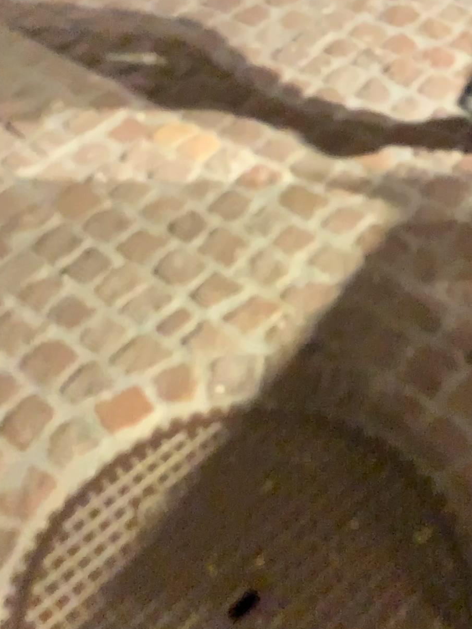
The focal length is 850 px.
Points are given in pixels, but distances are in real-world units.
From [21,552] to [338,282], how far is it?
2.55ft

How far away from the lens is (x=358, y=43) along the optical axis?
7.55ft

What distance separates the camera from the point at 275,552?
1346mm

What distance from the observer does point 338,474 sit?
4.67 ft

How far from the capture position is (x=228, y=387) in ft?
5.14

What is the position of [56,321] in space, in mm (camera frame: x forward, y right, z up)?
(1718, -358, -13)

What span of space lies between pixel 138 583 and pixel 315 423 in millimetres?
399

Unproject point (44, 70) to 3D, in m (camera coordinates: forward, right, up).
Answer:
(2.31, -0.52, 0.66)

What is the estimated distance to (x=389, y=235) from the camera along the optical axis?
5.87ft

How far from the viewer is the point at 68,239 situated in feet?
6.16

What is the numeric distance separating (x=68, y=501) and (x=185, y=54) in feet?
4.46

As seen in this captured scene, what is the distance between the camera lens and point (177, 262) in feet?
5.88

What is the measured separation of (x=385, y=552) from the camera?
1.32 m

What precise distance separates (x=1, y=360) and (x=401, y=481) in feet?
2.60

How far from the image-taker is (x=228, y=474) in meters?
1.45

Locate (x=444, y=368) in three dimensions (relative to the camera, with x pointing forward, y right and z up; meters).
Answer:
(1.55, 0.38, -0.10)

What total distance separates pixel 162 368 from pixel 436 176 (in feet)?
2.57
